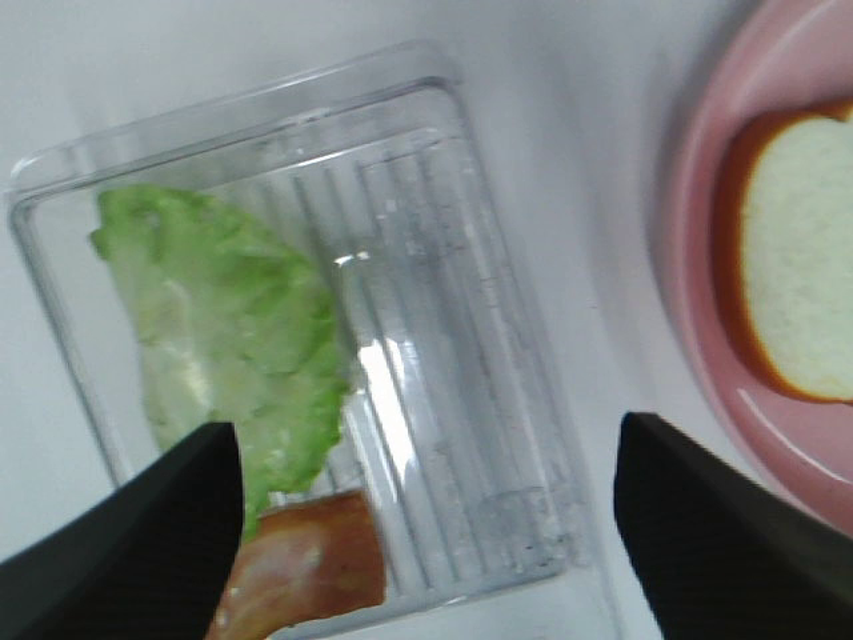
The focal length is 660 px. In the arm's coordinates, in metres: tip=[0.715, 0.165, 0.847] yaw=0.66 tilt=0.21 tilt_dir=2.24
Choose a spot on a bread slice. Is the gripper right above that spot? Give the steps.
Bread slice: pixel (783, 194)
Going straight down, the gripper lands at: (418, 328)
Error right in the picture ≈ 0.111 m
Error up in the picture ≈ 0.050 m
Picture right, in the arm's axes = (cos(yaw), sin(yaw)) = (cos(0.66), sin(0.66)) = (0.790, 0.613)
Picture up, in the arm's axes = (-sin(yaw), cos(yaw)) = (-0.613, 0.790)
Move = error right × picture right + error up × picture up = 0.111 × (0.790, 0.613) + 0.050 × (-0.613, 0.790) = (0.057, 0.108) m
Goal = tip + move = (0.715, 0.165) + (0.057, 0.108) = (0.772, 0.273) m
Distance to move = √(0.057² + 0.108²) = 0.122 m
Lined up (within 0.02 m)? 0.122 ≥ 0.02, so no
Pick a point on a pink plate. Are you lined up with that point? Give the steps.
Pink plate: pixel (789, 59)
Going straight down, the gripper lands at: (418, 328)
Error right in the picture ≈ 0.117 m
Error up in the picture ≈ 0.094 m
Picture right, in the arm's axes = (cos(yaw), sin(yaw)) = (cos(0.66), sin(0.66)) = (0.790, 0.613)
Picture up, in the arm's axes = (-sin(yaw), cos(yaw)) = (-0.613, 0.790)
Move = error right × picture right + error up × picture up = 0.117 × (0.790, 0.613) + 0.094 × (-0.613, 0.790) = (0.035, 0.146) m
Goal = tip + move = (0.715, 0.165) + (0.035, 0.146) = (0.750, 0.311) m
Distance to move = √(0.035² + 0.146²) = 0.150 m
Lined up (within 0.02 m)? 0.150 ≥ 0.02, so no
